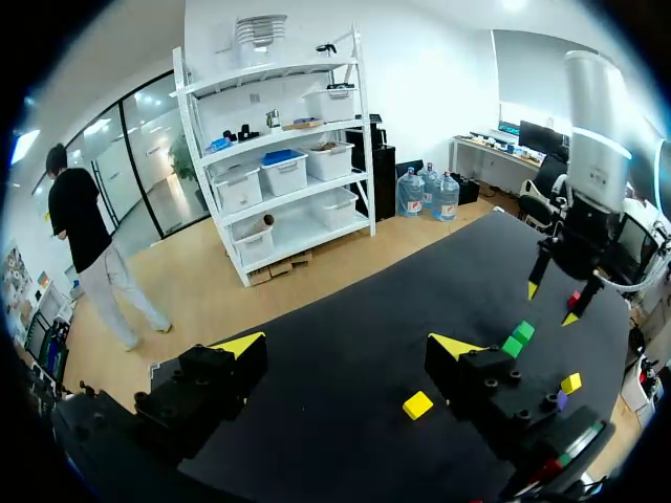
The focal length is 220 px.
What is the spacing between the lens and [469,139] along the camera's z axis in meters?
2.026

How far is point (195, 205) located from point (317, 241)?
2.113 meters

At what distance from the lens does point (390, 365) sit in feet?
1.045

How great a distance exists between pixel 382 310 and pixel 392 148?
1.651 metres

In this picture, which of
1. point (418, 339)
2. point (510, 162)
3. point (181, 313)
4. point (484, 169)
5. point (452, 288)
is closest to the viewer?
point (418, 339)

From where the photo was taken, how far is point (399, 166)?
6.860 ft

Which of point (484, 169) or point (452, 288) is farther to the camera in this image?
point (484, 169)

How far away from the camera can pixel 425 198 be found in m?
2.018

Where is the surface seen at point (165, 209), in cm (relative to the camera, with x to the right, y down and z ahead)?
(-243.9, -63.8, 219.9)

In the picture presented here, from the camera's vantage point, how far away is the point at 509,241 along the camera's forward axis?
0.533 m

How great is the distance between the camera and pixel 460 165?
7.975 feet

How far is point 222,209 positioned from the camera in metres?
1.265

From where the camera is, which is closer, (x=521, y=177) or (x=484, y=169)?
(x=521, y=177)

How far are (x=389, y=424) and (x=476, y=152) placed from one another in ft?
10.720

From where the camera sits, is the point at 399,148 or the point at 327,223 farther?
the point at 399,148

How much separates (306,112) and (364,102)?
0.529 meters

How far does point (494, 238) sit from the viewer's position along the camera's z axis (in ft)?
1.809

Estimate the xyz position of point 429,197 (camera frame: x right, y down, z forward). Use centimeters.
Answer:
(80.7, -56.6, 197.0)

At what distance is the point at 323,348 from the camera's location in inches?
13.96

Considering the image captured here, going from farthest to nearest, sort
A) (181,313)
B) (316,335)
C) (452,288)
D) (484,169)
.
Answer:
(484,169) → (181,313) → (452,288) → (316,335)

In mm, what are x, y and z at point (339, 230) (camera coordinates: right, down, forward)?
(-48, -200, 1684)

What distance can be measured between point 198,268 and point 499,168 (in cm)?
380.5

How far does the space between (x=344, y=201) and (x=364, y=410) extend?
1.505 meters
